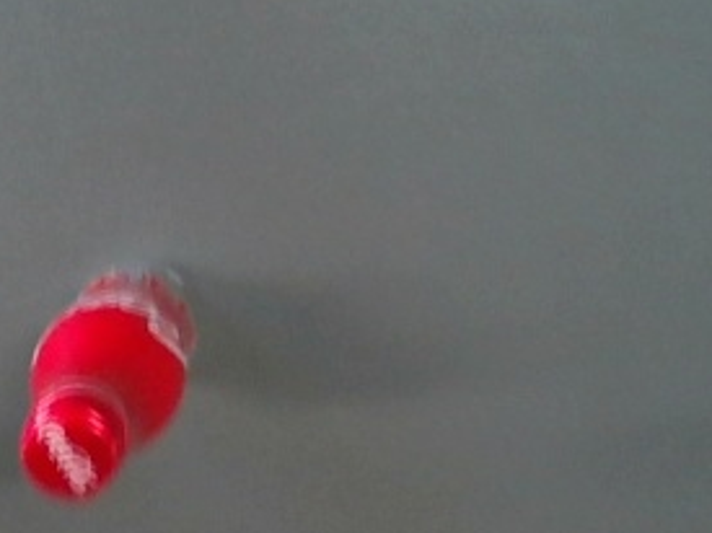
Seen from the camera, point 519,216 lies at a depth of 43.8 centimetres.
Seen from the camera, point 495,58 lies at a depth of 42.7 centimetres.
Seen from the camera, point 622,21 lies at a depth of 43.3 centimetres.
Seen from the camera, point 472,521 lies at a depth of 45.4 centimetres.
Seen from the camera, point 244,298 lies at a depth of 42.6 centimetres.
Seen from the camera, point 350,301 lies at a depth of 43.2 centimetres.
